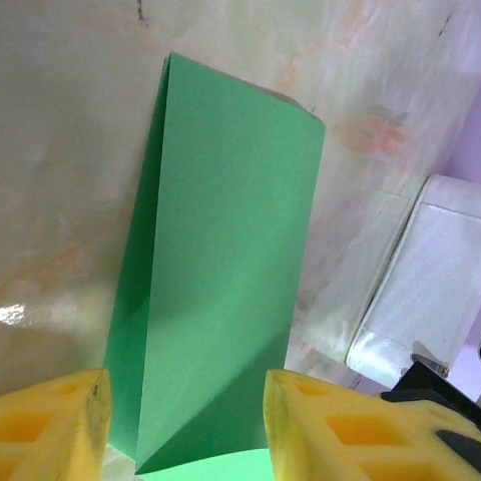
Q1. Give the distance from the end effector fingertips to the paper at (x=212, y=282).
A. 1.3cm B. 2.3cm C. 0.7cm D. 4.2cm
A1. B

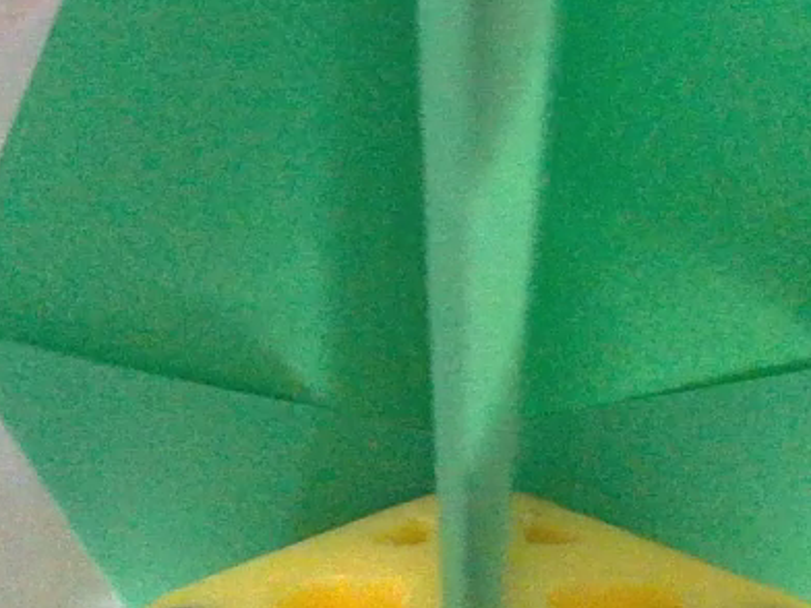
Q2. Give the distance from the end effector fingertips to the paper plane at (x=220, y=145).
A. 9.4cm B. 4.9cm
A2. B

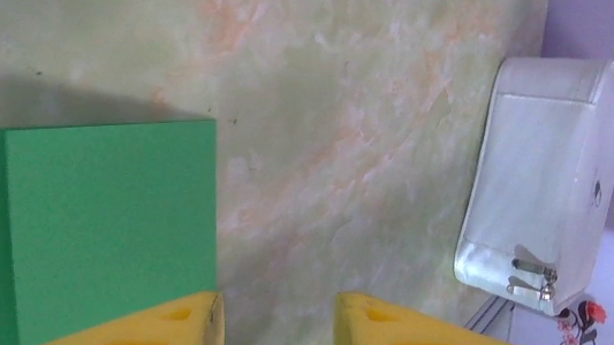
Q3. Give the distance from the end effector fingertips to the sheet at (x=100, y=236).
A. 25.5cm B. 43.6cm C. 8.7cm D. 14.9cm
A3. C

